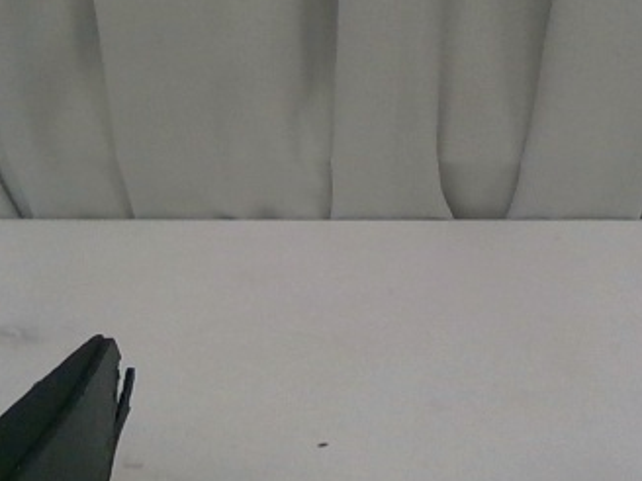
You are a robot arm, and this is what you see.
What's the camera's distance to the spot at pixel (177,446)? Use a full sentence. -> From the viewpoint of this photo, the spot at pixel (177,446) is 41.3 cm away.
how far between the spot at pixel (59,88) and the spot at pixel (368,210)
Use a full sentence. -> A straight line from the spot at pixel (59,88) to the spot at pixel (368,210) would be 22.5 cm long.
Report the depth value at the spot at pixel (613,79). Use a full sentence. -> The distance between the camera and the spot at pixel (613,79) comes out to 45.3 cm.
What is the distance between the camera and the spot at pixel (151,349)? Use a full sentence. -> Measured from the camera, the spot at pixel (151,349) is 47.1 cm away.
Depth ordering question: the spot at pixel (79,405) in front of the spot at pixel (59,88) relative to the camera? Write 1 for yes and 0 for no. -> 1
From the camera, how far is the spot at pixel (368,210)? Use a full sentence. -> The depth at the spot at pixel (368,210) is 55.9 cm.
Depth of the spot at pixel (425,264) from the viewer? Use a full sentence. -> The distance from the camera to the spot at pixel (425,264) is 53.1 cm.
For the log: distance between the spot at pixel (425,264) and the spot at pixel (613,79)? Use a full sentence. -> The distance from the spot at pixel (425,264) to the spot at pixel (613,79) is 17.1 cm.
